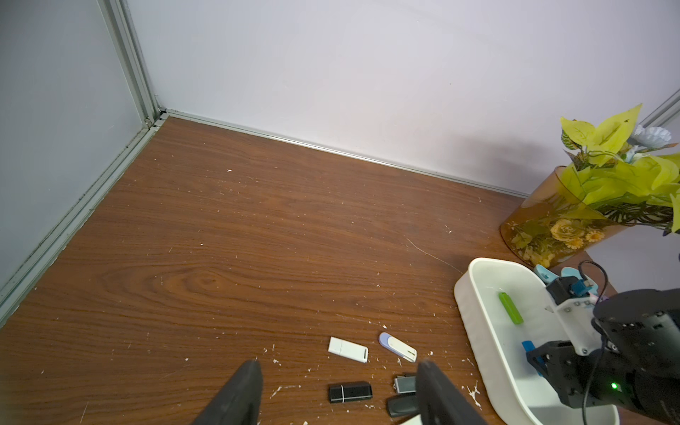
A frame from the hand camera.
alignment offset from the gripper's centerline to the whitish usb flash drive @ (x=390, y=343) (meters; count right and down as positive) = (0.073, 0.208)
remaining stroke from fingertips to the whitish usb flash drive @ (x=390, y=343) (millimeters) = 175
